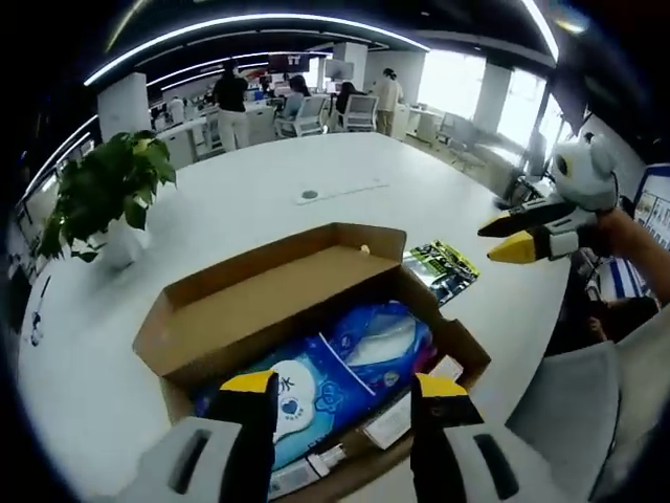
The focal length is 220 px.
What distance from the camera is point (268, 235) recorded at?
40.4 cm

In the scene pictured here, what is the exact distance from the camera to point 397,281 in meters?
0.261

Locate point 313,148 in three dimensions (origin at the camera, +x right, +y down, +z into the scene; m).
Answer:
(-0.127, -0.501, 0.777)

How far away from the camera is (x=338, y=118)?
8.288 ft

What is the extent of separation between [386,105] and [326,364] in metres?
3.378

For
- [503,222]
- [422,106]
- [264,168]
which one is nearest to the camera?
[503,222]

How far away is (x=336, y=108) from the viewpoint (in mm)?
2454

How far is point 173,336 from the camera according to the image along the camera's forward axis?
19.3 centimetres

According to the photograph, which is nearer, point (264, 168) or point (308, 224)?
point (308, 224)

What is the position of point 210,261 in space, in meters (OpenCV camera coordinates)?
(-0.246, -0.022, 0.350)

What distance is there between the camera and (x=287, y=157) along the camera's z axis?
695 mm

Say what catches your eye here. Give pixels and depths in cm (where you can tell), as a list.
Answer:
- green-and-black packet (445, 264): 38.5 cm
- open cardboard shoe box (262, 304): 23.1 cm
- potted plant (99, 199)
- soft blue-and-white pack (345, 362): 21.2 cm
- grey chair (571, 403)
- round white table (283, 168): 62.6 cm

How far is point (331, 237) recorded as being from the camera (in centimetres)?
36.6

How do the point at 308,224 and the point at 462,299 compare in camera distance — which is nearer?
the point at 462,299

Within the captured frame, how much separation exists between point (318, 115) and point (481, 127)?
2.991 m

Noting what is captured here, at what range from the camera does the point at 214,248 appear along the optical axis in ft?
1.217

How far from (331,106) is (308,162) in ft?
9.514

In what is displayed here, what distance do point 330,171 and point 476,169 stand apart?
106.19 inches
